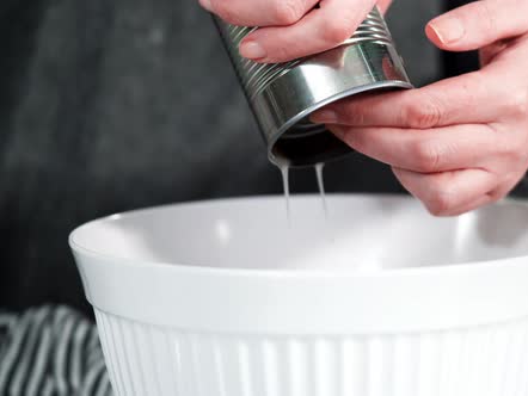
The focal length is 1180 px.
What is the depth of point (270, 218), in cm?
75.5
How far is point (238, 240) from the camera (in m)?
0.751
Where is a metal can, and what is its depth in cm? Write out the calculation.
Pixel: (314, 88)
Edges: (255, 115), (396, 50)
Apparent size = sqrt((396 - 255)**2 + (115 - 50)**2) = 155 px
Physical size ~ 7.6 cm
Depth = focal length * physical size / apparent size = 1180 * 7.6 / 155 = 57.9 cm
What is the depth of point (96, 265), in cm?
56.4
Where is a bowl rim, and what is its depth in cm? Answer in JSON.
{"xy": [308, 272], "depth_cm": 52.5}
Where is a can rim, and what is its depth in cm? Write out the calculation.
Pixel: (329, 101)
Edges: (266, 142), (407, 81)
Apparent size = sqrt((407 - 266)**2 + (142 - 81)**2) = 154 px
Physical size ~ 7.6 cm
Depth = focal length * physical size / apparent size = 1180 * 7.6 / 154 = 58.2 cm
